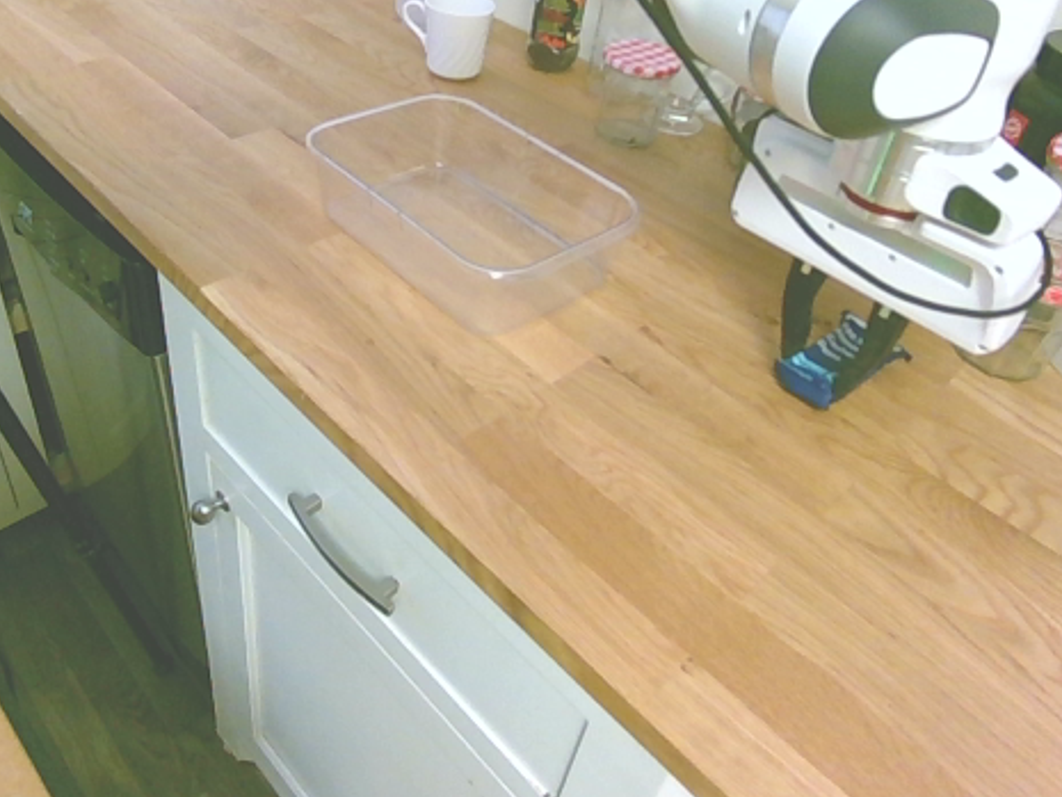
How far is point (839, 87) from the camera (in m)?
0.433
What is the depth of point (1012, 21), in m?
0.459
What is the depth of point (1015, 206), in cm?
49.2
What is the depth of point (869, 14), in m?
0.417
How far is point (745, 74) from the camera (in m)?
0.485
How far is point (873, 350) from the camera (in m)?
0.605
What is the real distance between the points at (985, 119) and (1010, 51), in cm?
4.1
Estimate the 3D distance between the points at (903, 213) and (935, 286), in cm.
5.0
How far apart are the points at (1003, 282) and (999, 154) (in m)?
0.076
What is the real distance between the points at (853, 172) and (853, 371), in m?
0.157
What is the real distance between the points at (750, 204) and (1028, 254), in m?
0.178
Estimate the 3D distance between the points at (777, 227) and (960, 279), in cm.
12.4
